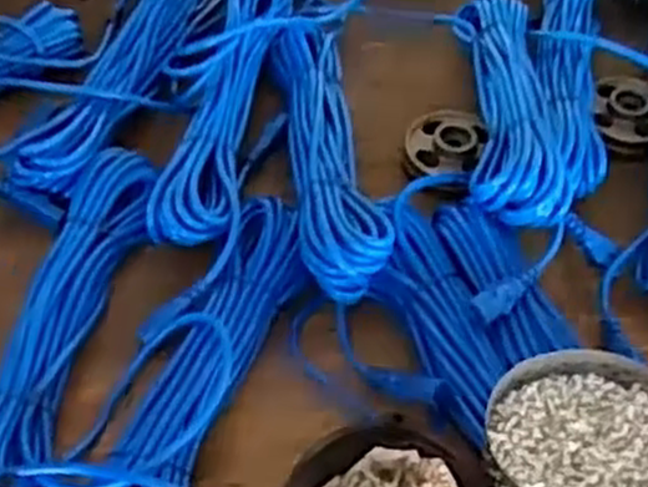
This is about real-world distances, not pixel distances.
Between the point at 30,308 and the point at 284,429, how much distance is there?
210 millimetres

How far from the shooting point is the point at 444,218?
80.6 cm

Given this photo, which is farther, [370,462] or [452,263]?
[452,263]

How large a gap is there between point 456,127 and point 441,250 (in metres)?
0.157

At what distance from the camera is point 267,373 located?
74.4 cm

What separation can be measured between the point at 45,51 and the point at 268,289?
0.369 meters

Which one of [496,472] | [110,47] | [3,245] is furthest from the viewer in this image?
[110,47]

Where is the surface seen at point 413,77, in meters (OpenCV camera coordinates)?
(0.088, -0.164, 0.971)

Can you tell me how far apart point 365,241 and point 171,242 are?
6.70 inches

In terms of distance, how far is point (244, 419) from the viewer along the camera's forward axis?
723 mm

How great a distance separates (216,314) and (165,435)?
112 millimetres

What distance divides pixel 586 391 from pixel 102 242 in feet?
1.293

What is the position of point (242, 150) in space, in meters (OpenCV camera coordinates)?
(-0.074, -0.084, 0.884)

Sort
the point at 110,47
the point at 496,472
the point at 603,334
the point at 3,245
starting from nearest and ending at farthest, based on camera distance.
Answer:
the point at 496,472 < the point at 603,334 < the point at 3,245 < the point at 110,47

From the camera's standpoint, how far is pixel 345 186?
80.2 cm

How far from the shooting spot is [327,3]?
1055 millimetres

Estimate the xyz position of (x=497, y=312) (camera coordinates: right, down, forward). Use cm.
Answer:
(12.9, 5.1, 72.6)

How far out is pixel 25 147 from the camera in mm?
849

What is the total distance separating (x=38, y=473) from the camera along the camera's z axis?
64.3 cm

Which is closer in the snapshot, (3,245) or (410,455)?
(410,455)

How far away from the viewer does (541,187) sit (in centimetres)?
76.4

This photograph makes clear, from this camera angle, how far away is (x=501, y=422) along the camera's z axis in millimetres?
648

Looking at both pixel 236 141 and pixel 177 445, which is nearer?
pixel 177 445
